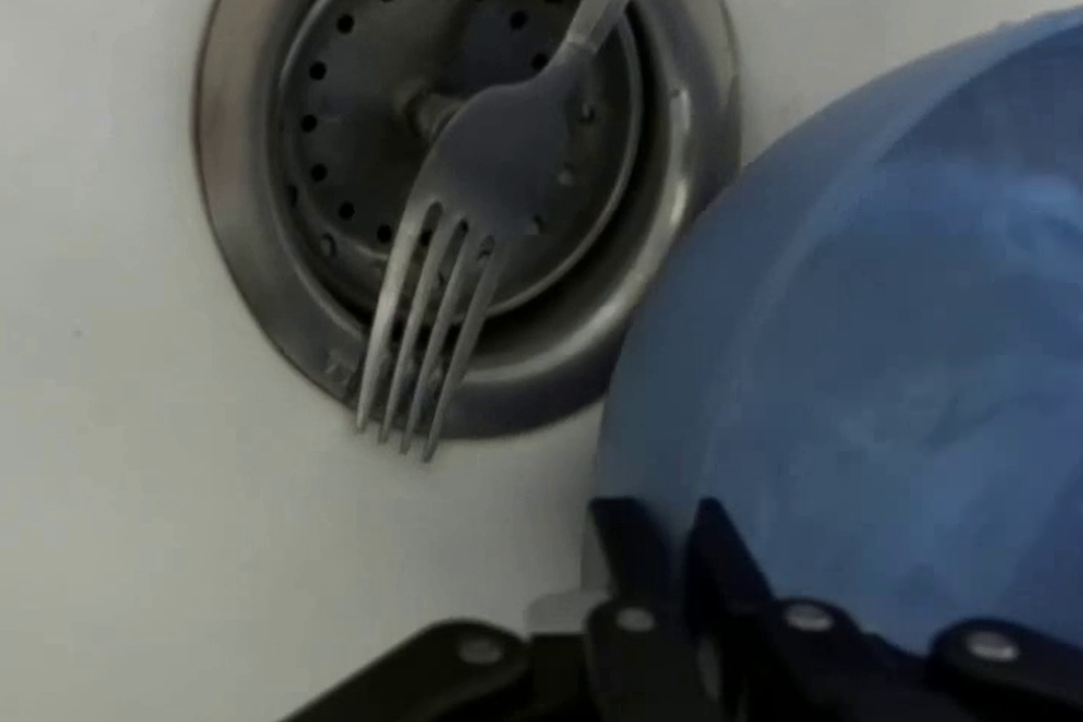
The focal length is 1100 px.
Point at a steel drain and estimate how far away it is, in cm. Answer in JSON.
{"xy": [396, 5], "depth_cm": 19.6}
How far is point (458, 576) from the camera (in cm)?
22.0
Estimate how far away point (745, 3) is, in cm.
22.2
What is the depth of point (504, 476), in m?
0.220
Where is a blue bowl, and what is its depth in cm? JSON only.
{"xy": [1011, 358], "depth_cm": 22.8}
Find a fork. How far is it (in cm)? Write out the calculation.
Pixel: (495, 155)
Endpoints: (443, 127), (556, 179)
Size in pixels = √((556 − 443)² + (179 − 127)²) = 124 px
Actual size ≈ 2.5 cm
Depth = focal length × actual size ÷ size in pixels = 1100 × 2.5 ÷ 124 = 22.2 cm
